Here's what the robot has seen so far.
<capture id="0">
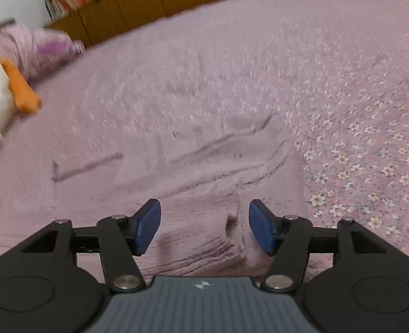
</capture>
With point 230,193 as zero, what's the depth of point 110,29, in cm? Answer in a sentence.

The gap is 175.8cm.

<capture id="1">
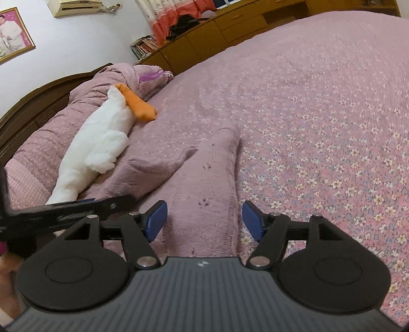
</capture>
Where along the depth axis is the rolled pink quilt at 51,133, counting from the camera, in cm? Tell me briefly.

Roughly 61.7cm from the viewpoint.

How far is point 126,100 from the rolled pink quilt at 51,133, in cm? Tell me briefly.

About 38.4cm apart.

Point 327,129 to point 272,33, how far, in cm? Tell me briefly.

About 114.2cm, straight-line.

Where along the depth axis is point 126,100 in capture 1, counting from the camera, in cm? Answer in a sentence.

The depth is 79.3cm.

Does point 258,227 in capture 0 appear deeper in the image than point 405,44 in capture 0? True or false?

False

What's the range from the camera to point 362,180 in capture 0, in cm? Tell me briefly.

Maybe 19.2cm.

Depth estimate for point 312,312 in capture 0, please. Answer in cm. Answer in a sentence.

The depth is 4.6cm.

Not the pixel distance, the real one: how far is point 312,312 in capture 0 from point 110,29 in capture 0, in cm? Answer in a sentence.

The distance is about 246.0cm.

